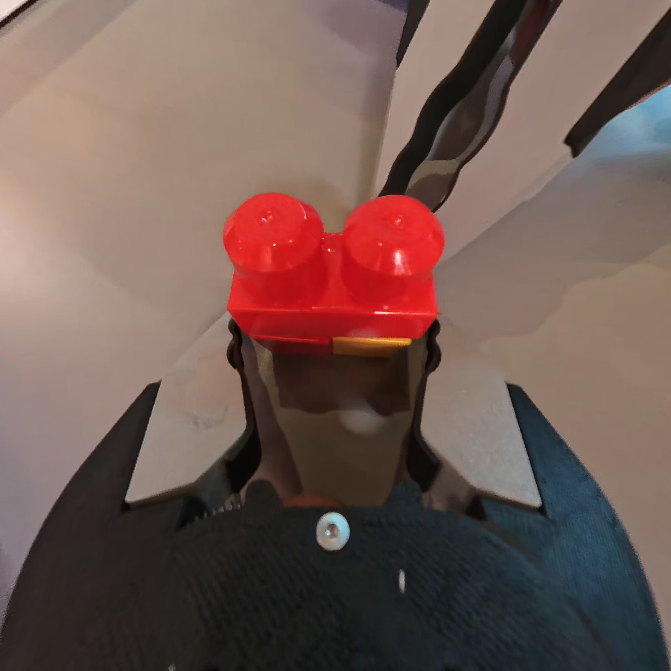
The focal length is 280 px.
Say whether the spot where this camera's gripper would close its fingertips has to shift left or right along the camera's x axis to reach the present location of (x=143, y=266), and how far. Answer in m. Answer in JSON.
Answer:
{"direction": "left", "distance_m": 0.107}

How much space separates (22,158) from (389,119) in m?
0.222

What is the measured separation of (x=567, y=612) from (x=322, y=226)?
87mm

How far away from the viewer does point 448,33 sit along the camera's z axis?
96 millimetres

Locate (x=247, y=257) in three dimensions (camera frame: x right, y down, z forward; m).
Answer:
(-0.022, -0.020, 0.071)

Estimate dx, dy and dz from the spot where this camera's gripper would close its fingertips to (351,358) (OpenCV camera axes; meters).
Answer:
(0.009, 0.027, -0.006)

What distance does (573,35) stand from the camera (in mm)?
75

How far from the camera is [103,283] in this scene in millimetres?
155

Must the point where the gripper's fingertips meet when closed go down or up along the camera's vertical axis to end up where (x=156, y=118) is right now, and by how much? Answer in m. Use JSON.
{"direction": "up", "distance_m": 0.124}

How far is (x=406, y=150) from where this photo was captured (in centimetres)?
11.4

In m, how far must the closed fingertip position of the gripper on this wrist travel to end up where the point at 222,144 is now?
0.128

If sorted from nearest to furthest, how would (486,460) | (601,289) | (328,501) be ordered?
(486,460) → (328,501) → (601,289)

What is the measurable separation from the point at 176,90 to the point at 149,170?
63 millimetres

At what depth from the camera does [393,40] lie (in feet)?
0.639

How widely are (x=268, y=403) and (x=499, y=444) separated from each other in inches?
4.10

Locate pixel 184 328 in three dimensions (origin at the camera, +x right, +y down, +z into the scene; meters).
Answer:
(-0.080, -0.004, 0.150)

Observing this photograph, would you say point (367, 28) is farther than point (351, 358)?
Yes

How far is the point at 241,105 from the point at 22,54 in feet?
0.516

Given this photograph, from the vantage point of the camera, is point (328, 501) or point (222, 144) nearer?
point (328, 501)

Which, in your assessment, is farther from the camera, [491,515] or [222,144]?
[222,144]

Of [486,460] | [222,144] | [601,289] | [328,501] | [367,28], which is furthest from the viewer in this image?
[367,28]

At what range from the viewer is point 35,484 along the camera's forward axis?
13.3 cm

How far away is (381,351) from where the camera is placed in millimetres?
122

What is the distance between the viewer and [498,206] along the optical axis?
3.85 inches

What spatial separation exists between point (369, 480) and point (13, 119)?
306 mm

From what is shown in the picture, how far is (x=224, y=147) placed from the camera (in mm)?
176

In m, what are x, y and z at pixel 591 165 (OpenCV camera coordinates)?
(0.157, -0.104, 0.172)
